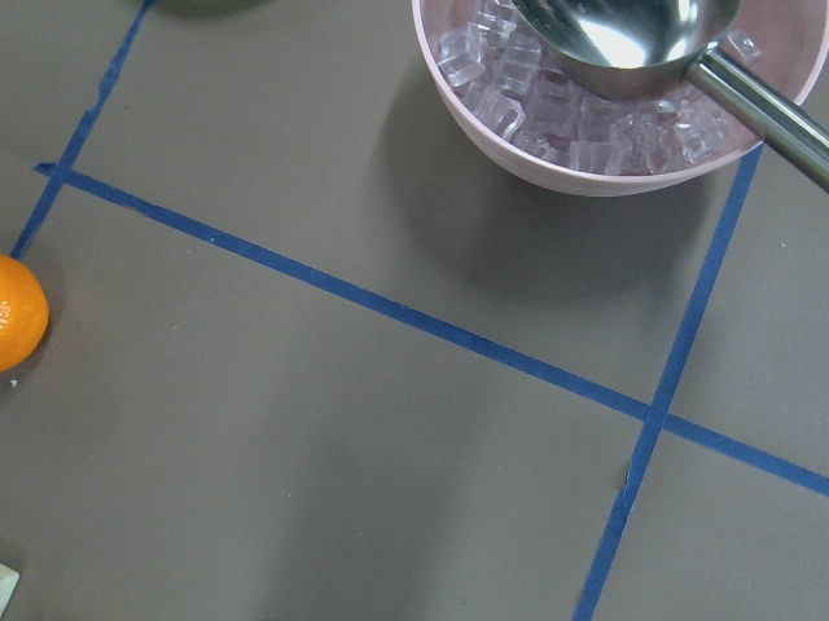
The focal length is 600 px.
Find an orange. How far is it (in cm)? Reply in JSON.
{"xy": [23, 307], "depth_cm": 34.3}
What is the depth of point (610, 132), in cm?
31.7
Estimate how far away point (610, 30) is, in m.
0.278
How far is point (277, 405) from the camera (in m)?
0.357
